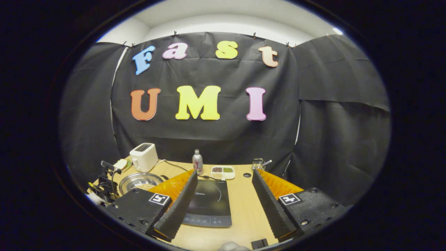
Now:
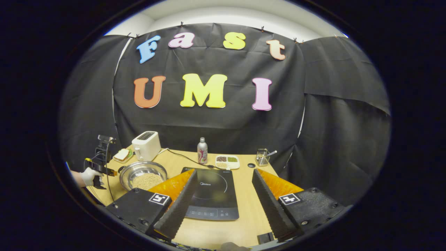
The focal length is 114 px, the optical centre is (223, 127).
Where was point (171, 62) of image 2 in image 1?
[165, 74]
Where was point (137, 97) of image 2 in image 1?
[134, 109]
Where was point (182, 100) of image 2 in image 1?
[177, 113]
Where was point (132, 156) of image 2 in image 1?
[130, 166]
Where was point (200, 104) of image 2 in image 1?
[194, 116]
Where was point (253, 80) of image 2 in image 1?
[246, 90]
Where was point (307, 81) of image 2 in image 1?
[301, 87]
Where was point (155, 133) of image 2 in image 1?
[152, 145]
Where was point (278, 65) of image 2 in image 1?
[271, 73]
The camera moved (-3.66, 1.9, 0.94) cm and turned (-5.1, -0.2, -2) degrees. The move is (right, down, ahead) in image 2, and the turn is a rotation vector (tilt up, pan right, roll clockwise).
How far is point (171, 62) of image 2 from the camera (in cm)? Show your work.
Match in image 1: (165, 74)
Lens distortion: too large to triangulate
Depth by eye ≈ 73.5 cm
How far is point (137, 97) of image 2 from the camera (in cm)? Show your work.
Match in image 1: (134, 109)
Lens distortion: too large to triangulate
Depth by eye ≈ 76.1 cm
